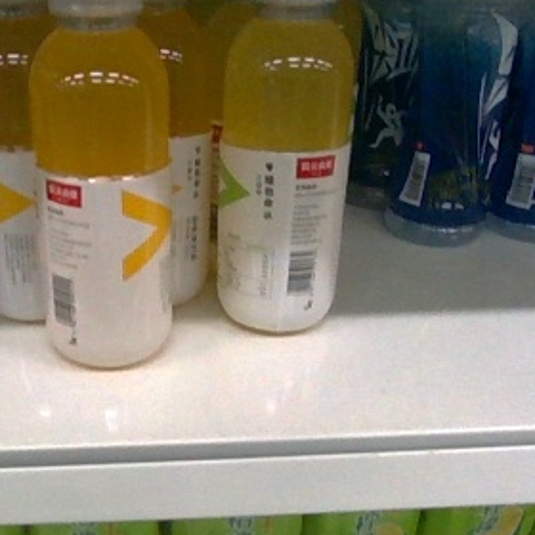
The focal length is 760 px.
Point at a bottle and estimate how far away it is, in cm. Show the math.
Position in the image: (100, 86)
Opposite edges: (38, 166), (168, 163)
Size in pixels = sqrt((168 - 38)**2 + (166 - 163)**2) = 130 px
Real size ~ 5.9 cm
Depth = focal length * real size / size in pixels = 760 * 5.9 / 130 = 34.5 cm
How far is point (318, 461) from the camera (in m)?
0.34
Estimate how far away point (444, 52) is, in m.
0.49
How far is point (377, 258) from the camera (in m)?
0.51
